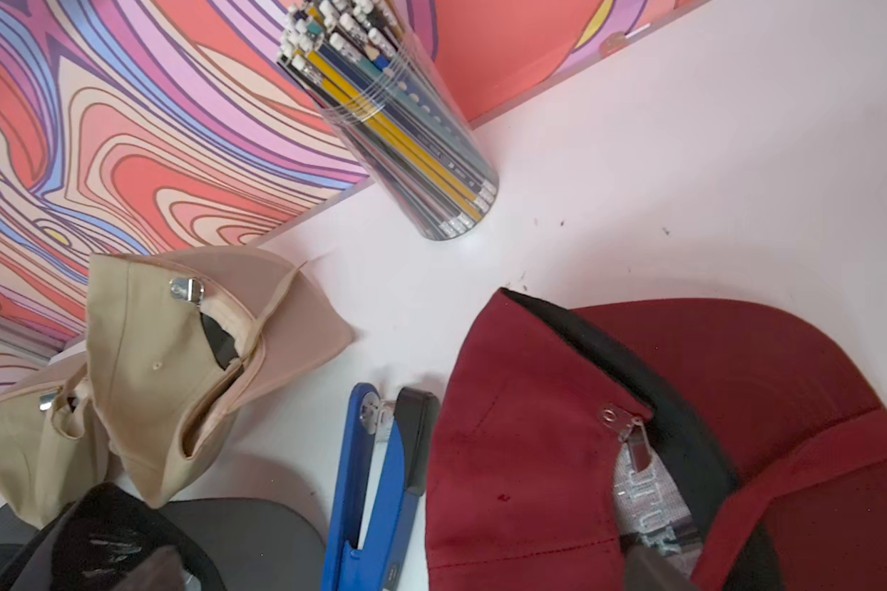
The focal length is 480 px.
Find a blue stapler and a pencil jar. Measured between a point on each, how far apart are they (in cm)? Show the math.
Blue stapler: at (362, 571), depth ≈ 30.3 cm
Pencil jar: at (353, 54), depth ≈ 29.5 cm
Offset in the image plane ≈ 30.1 cm
Depth offset = 30.3 - 29.5 = 0.8 cm
Distance = sqrt(offset in the image plane^2 + depth offset^2) = sqrt(30.1^2 + 0.8^2) = 30.1 cm
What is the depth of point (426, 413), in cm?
33.5
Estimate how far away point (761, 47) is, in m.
0.34
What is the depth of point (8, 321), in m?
0.79
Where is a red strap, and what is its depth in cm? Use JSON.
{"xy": [861, 440], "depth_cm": 21.9}
